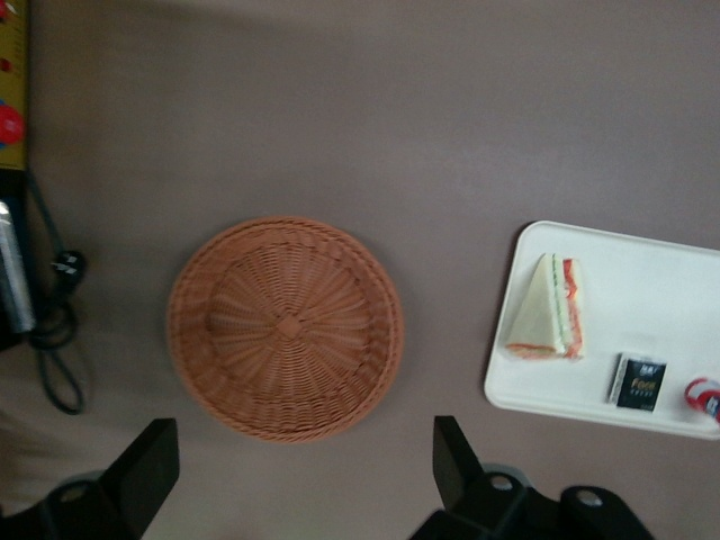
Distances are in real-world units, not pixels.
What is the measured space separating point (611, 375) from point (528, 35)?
46.9 cm

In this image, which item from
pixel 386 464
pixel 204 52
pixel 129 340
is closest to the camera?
pixel 204 52

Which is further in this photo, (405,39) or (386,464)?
(386,464)

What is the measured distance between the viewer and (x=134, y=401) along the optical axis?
0.613 metres

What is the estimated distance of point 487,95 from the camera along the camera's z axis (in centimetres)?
54.7

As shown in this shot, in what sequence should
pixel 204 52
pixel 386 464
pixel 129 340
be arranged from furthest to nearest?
pixel 386 464 → pixel 129 340 → pixel 204 52

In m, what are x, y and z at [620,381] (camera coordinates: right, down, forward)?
(0.357, 0.147, 0.602)

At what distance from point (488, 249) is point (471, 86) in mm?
208

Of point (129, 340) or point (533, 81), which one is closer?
point (533, 81)

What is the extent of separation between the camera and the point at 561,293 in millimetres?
569

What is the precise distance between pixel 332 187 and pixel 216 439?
39.4 centimetres

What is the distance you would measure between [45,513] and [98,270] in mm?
565

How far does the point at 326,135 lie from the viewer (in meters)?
0.552

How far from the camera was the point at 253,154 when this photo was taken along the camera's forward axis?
1.821ft

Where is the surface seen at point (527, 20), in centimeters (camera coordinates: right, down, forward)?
(20.1, -31.4, 53.3)

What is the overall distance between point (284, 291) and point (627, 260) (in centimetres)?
46.2

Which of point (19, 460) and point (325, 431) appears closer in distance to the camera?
point (325, 431)

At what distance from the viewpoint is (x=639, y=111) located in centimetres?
55.3

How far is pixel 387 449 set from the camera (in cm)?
63.2

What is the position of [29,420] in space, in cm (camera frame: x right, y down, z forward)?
(-47.3, 20.5, 61.6)

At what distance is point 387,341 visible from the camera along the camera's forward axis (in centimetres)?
55.1

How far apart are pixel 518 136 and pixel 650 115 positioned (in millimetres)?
172

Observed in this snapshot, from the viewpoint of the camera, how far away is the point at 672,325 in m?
0.603
